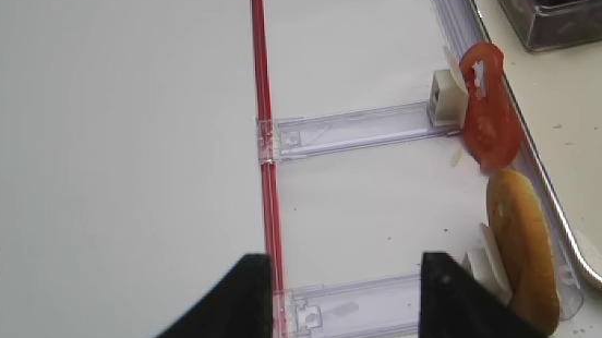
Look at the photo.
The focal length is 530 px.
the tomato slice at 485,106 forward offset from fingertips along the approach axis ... 0.265 m
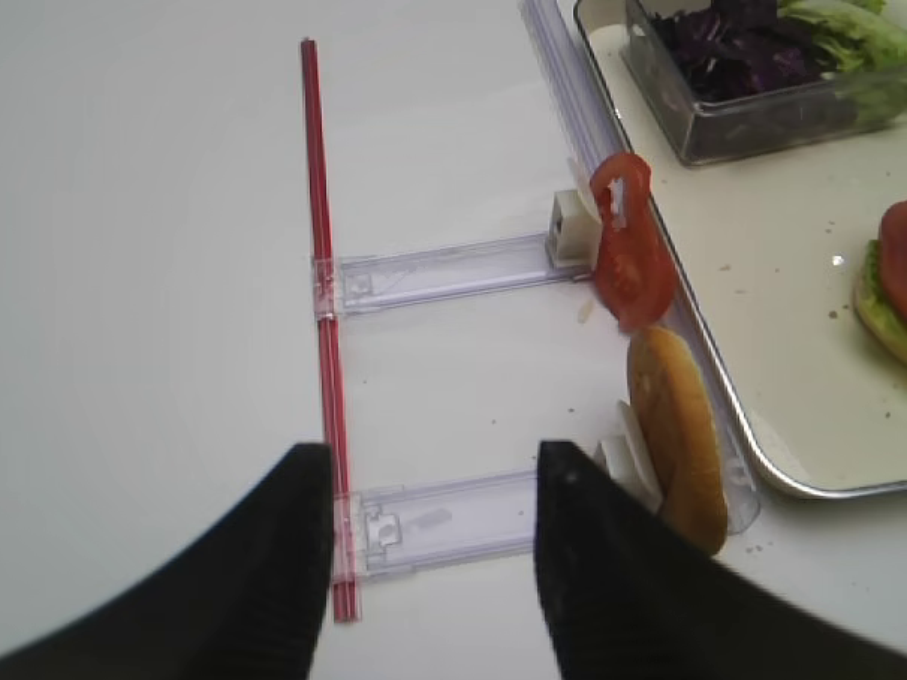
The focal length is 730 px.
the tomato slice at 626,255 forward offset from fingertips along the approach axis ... 0.260 m
